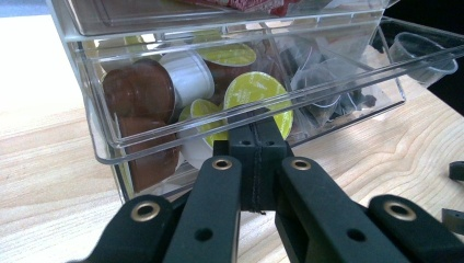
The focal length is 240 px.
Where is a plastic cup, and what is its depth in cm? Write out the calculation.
Pixel: (184, 65)
Endpoints: (173, 81), (208, 69)
Span in the image = sqrt((208 - 173)**2 + (81 - 69)**2) = 37 px
Physical span ~ 2.8 cm
Depth = focal length * physical span / span in the image = 240 * 2.8 / 37 = 18.2 cm
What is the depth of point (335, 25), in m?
0.221
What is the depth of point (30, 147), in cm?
21.0
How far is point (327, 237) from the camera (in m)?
0.050
